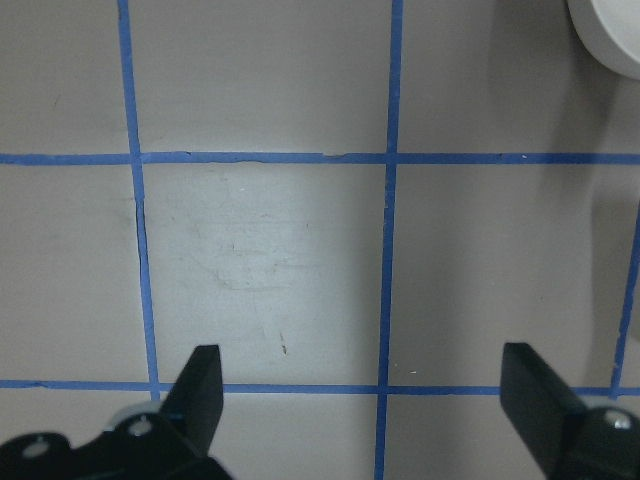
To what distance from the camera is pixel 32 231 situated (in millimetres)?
454

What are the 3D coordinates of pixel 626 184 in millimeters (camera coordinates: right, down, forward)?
(279, -51, 436)

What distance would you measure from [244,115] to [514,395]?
1.173ft

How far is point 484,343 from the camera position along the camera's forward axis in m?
0.47

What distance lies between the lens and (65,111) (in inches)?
16.89

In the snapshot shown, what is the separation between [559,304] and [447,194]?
160 millimetres

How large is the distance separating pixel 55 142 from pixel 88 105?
48mm

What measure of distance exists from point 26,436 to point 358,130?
0.37m

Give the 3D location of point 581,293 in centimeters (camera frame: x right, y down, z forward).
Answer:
(24.9, 5.4, 45.9)

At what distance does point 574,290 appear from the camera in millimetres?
459

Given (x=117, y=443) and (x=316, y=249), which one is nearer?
(x=117, y=443)

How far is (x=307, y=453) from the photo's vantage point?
19.78 inches

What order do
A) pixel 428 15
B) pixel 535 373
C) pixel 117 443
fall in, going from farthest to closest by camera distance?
pixel 428 15 > pixel 535 373 > pixel 117 443

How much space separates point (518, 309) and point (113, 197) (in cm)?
40.9

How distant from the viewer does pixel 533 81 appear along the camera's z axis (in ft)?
1.37

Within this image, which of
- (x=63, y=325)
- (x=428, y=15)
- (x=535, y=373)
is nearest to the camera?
(x=535, y=373)

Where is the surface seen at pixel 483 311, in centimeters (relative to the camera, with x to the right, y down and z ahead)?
(15.4, 7.2, 46.5)

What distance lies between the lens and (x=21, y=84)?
1.392 feet

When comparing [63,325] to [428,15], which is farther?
[63,325]

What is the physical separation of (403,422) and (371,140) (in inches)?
11.56

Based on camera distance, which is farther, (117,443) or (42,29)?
(42,29)

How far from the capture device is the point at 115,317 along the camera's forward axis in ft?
1.55

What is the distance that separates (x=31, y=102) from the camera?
1.403 ft
